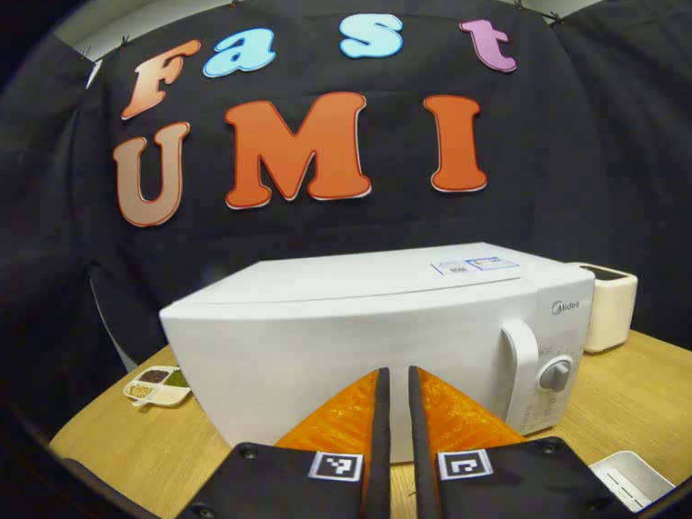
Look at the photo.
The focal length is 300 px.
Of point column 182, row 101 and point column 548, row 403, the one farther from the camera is point column 182, row 101.
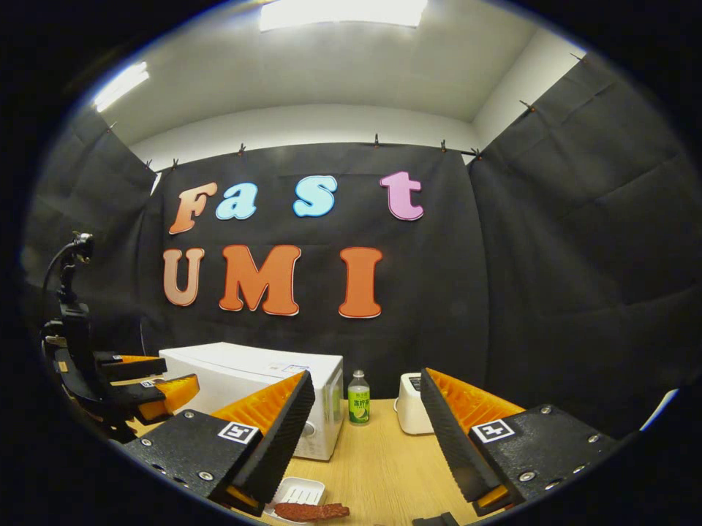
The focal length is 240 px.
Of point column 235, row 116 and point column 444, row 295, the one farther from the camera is point column 235, row 116.
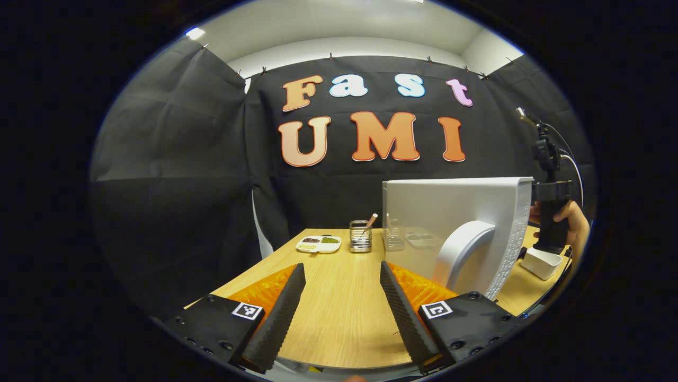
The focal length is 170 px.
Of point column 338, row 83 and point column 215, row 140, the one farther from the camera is point column 338, row 83.
